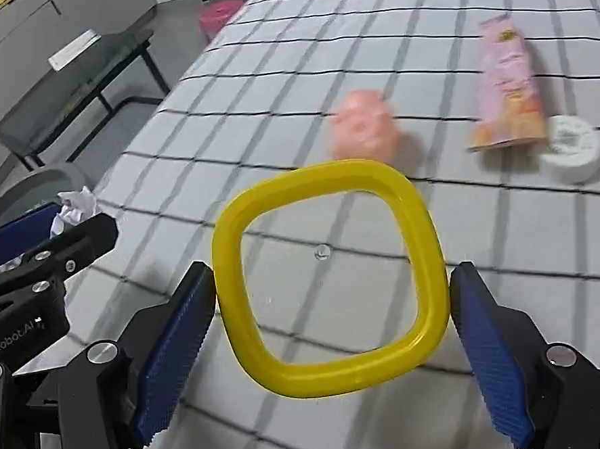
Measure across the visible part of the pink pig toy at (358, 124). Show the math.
True span ≈ 3.9 cm
Edge pixels: (327, 122), (402, 129)
Span in the image = √((402 − 327)² + (129 − 122)²) = 75 px
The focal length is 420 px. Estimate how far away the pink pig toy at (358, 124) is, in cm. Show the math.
Distance = focal length × true span / span in the image = 420 × 3.9 / 75 = 21.8 cm
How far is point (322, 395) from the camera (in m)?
0.103
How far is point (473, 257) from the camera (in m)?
0.173
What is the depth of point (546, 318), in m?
0.144
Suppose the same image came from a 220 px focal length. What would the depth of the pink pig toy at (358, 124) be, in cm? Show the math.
Distance = focal length × true span / span in the image = 220 × 3.9 / 75 = 11.4 cm
